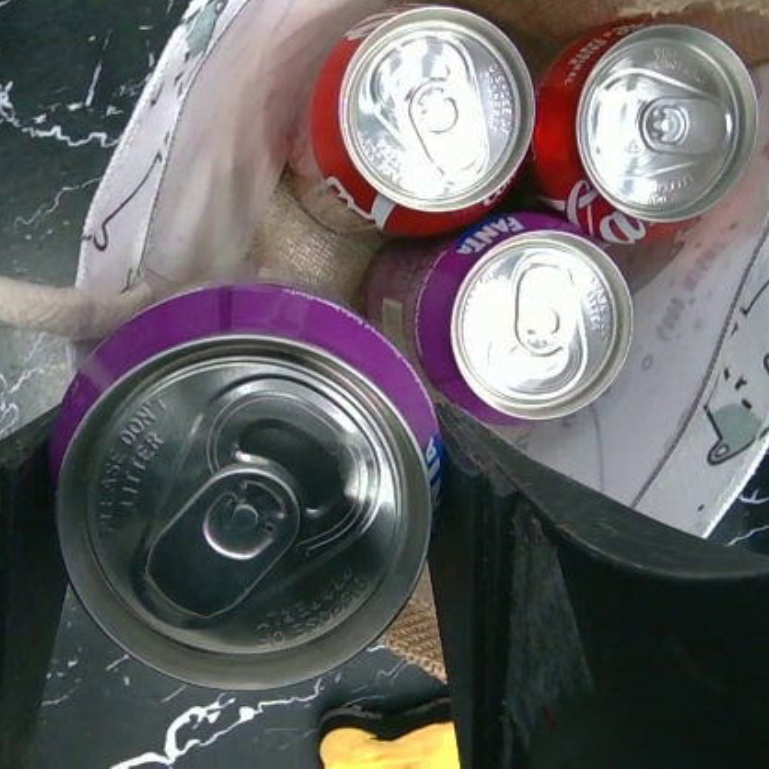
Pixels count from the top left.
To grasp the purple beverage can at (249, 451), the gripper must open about six centimetres.
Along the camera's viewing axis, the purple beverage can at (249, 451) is ten centimetres out.
